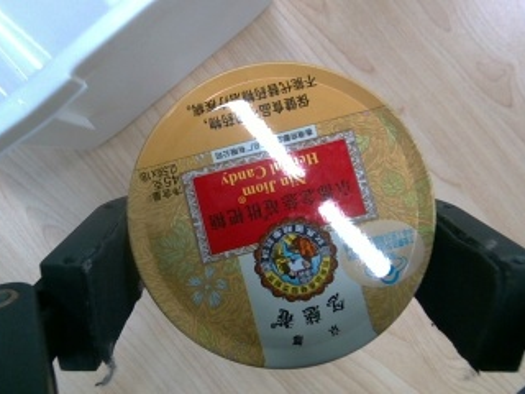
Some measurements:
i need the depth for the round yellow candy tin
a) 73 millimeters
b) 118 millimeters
a) 73 millimeters
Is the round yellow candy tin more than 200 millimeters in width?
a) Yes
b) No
b) No
